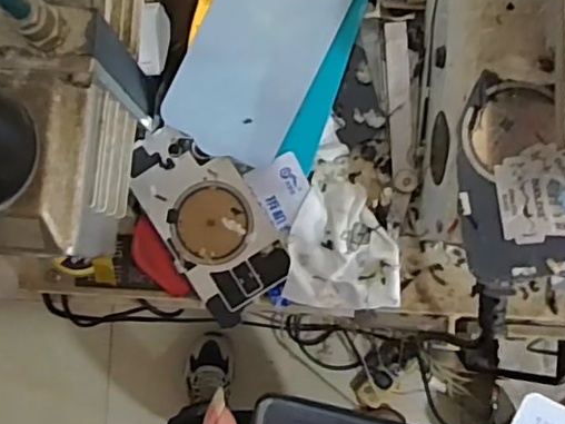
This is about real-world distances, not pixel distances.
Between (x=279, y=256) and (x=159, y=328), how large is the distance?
1.13 metres

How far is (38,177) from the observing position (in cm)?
26.5

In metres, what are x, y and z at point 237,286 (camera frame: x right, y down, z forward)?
(-0.029, 0.048, 0.395)

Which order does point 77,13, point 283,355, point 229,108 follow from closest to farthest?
point 77,13
point 229,108
point 283,355

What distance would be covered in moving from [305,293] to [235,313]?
0.05 m

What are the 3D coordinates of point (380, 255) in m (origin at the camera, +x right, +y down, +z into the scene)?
(0.059, 0.027, 0.387)

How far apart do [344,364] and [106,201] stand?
3.898 feet

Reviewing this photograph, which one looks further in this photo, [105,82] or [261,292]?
[261,292]

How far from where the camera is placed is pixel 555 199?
0.32 meters

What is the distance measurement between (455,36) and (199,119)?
152 millimetres

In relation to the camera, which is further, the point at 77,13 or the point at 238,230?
the point at 238,230

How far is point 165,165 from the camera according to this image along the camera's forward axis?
1.299ft

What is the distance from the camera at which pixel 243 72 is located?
0.39 meters

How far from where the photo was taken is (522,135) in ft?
1.06

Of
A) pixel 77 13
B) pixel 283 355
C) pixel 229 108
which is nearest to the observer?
pixel 77 13

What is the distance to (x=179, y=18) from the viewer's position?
0.39 m

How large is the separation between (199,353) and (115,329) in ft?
0.69

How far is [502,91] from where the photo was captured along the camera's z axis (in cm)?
32.6

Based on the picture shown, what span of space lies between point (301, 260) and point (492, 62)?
6.11 inches

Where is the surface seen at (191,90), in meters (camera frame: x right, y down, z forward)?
(-0.056, -0.075, 0.383)

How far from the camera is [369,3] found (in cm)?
40.7

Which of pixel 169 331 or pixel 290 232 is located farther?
pixel 169 331

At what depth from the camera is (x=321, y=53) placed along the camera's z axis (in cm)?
39.2
